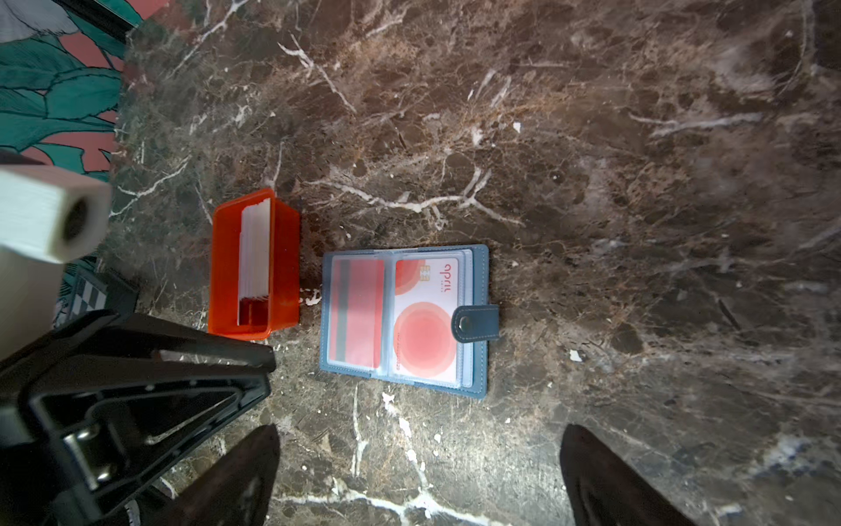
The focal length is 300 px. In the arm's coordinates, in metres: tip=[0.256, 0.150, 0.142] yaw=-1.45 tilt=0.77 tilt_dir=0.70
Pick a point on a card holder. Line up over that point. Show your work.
Card holder: at (395, 294)
Where the gripper would land: (501, 375)
Offset right in the picture: about -0.080 m
Offset up in the picture: about 0.055 m
Picture right, in the arm's axes = (cos(yaw), sin(yaw)) = (cos(-1.45), sin(-1.45)) = (0.121, -0.993)
Picture up, in the arm's axes = (-sin(yaw), cos(yaw)) = (0.993, 0.121)
Move = offset right * picture right + offset up * picture up = -0.080 * (0.121, -0.993) + 0.055 * (0.993, 0.121) = (0.045, 0.086) m
Goal = tip + move = (0.256, 0.150) + (0.045, 0.086) = (0.301, 0.236) m
Length of the move = sqrt(0.045^2 + 0.086^2) = 0.097 m
Lined up already (within 0.02 m)? 0.097 >= 0.02, so no
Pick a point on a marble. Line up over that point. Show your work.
Marble: at (614, 139)
Where the gripper would land: (501, 375)
Offset right in the picture: about 0.081 m
Offset up in the picture: about 0.144 m
Picture right, in the arm's axes = (cos(yaw), sin(yaw)) = (cos(-1.45), sin(-1.45)) = (0.121, -0.993)
Picture up, in the arm's axes = (-sin(yaw), cos(yaw)) = (0.993, 0.121)
Move = offset right * picture right + offset up * picture up = 0.081 * (0.121, -0.993) + 0.144 * (0.993, 0.121) = (0.153, -0.063) m
Goal = tip + move = (0.256, 0.150) + (0.153, -0.063) = (0.409, 0.087) m
Length of the move = sqrt(0.153^2 + (-0.063)^2) = 0.165 m
Lined up already (within 0.02 m)? 0.165 >= 0.02, so no
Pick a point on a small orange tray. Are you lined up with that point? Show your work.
Small orange tray: at (284, 231)
Where the gripper would land: (501, 375)
Offset right in the picture: about -0.196 m
Offset up in the picture: about 0.118 m
Picture right, in the arm's axes = (cos(yaw), sin(yaw)) = (cos(-1.45), sin(-1.45)) = (0.121, -0.993)
Picture up, in the arm's axes = (-sin(yaw), cos(yaw)) = (0.993, 0.121)
Move = offset right * picture right + offset up * picture up = -0.196 * (0.121, -0.993) + 0.118 * (0.993, 0.121) = (0.093, 0.209) m
Goal = tip + move = (0.256, 0.150) + (0.093, 0.209) = (0.349, 0.359) m
Length of the move = sqrt(0.093^2 + 0.209^2) = 0.229 m
Lined up (within 0.02 m)? 0.229 >= 0.02, so no
